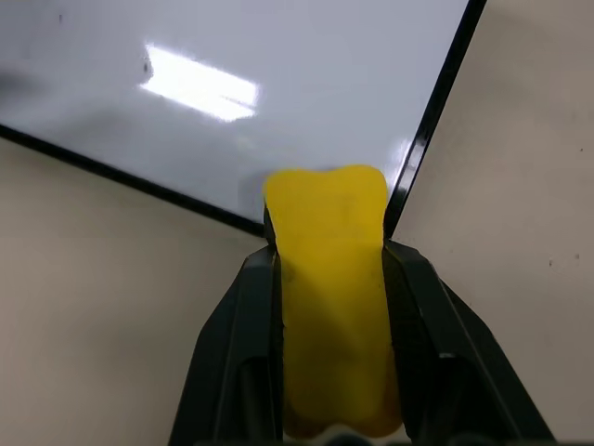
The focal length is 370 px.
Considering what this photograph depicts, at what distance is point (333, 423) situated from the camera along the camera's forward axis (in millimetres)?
80

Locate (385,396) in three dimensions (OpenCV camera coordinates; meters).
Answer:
(0.021, 0.038, 0.080)

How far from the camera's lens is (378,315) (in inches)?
3.30

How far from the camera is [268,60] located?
10.5 cm

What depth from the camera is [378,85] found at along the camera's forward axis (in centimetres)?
10.4

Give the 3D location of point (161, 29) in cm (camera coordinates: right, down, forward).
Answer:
(-3.8, -5.6, 10.5)

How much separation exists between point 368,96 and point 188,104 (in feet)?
0.170

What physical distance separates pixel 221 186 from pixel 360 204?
0.041 metres

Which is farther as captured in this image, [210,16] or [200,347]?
[210,16]

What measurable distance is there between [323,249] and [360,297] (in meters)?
0.014

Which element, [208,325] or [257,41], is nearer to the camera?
[208,325]

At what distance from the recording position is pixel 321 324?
0.273ft

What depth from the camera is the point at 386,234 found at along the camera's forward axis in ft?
0.361

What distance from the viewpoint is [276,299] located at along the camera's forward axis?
0.245ft

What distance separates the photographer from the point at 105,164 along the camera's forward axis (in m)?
0.107

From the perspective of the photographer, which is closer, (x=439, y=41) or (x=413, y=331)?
(x=413, y=331)

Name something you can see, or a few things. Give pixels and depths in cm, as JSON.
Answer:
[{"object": "eraser", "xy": [330, 279], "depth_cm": 8.7}]
